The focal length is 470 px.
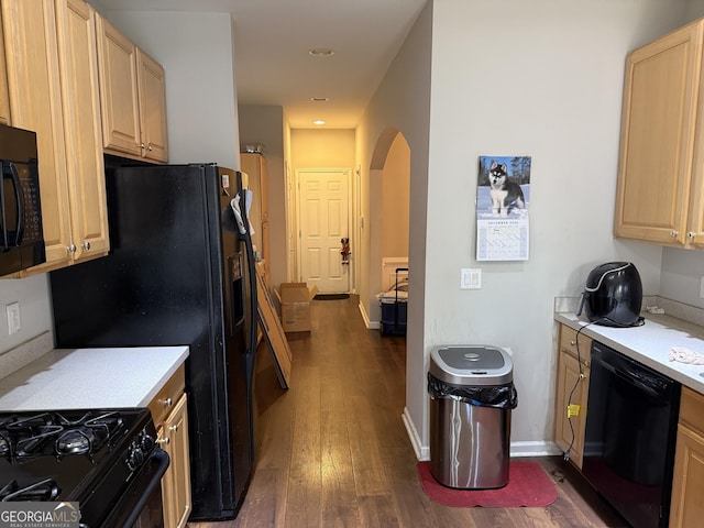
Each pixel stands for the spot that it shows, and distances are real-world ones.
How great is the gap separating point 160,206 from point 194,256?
268mm

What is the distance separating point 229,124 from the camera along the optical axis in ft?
9.32

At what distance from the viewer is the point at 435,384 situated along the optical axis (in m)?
2.54

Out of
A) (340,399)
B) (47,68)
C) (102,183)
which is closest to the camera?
(47,68)

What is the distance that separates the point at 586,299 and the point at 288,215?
4465mm

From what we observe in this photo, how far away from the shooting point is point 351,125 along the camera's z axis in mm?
7164

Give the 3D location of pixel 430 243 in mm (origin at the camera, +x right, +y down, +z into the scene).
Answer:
(448, -116, 2689)

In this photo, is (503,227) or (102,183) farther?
(503,227)

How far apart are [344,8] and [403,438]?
106 inches

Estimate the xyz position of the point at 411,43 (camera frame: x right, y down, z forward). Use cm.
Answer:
(38, -141, 302)

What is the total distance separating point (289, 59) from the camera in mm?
3672

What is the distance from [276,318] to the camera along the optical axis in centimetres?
433

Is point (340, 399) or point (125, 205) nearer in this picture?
point (125, 205)

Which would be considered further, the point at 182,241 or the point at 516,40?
the point at 516,40

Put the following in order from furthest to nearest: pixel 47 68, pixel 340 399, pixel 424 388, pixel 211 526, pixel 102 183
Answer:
pixel 340 399, pixel 424 388, pixel 211 526, pixel 102 183, pixel 47 68

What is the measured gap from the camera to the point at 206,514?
2297 mm

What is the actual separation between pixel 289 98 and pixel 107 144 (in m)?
3.41

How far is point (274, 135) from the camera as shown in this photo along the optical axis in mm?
5559

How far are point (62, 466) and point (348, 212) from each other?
682cm

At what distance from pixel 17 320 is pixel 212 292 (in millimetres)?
769

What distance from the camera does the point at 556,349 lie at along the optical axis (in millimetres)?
2818

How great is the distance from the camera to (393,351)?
494 centimetres

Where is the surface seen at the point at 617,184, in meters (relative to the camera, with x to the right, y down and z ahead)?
(1.52, -0.45, 2.69)
